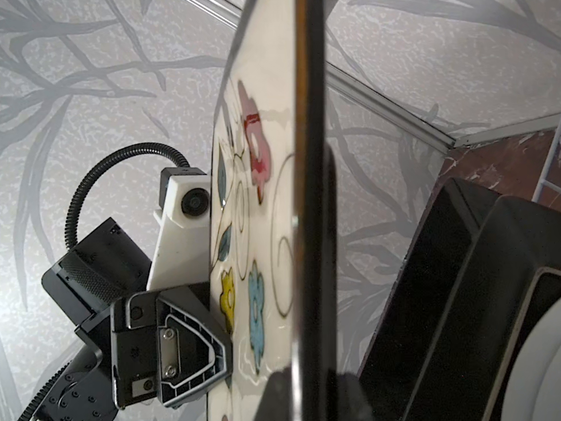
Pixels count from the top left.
Between point (396, 35) and point (20, 176), the more distant from the lens is point (20, 176).
Seen from the camera, point (341, 9) lies at a depth of 59cm.
Between point (430, 407) and point (46, 250), the object deeper in the scene is point (46, 250).
The photo places point (393, 194) at a depth of 84cm.
Relative to the camera, point (412, 290) sits at a depth of 29cm.
From point (430, 407) to point (396, 35) it is 52cm.
The vector from point (412, 290) to point (20, 176) has a length of 75cm.
